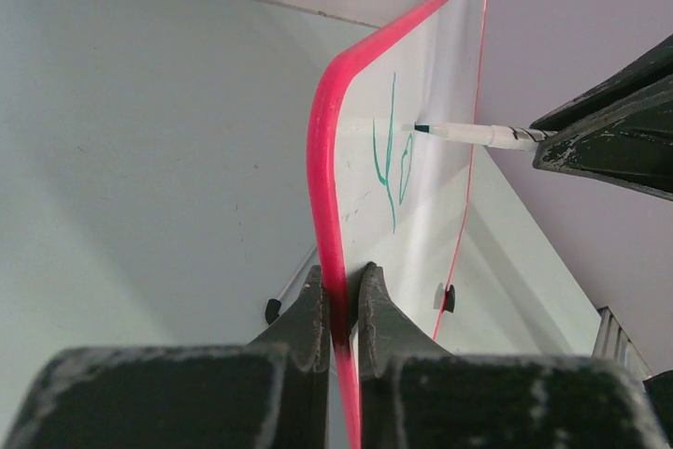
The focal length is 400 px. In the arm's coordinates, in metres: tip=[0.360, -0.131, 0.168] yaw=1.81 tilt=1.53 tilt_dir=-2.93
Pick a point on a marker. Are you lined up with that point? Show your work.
Marker: pixel (508, 137)
Spot straight below the gripper: (348, 276)
Error right in the image ≈ 0.054 m
Error up in the image ≈ 0.068 m
Image right, in the arm's axes = (cos(yaw), sin(yaw)) = (cos(1.81), sin(1.81)) = (-0.237, 0.972)
Image up, in the arm's axes = (-sin(yaw), cos(yaw)) = (-0.972, -0.237)
Move = error right × image right + error up × image up = 0.054 × (-0.237, 0.972) + 0.068 × (-0.972, -0.237) = (-0.079, 0.036) m
Goal = tip + move = (0.360, -0.131) + (-0.079, 0.036) = (0.281, -0.095) m
Distance to move = √((-0.079)² + 0.036²) = 0.087 m
Lined up (within 0.02 m)? 0.087 ≥ 0.02, so no
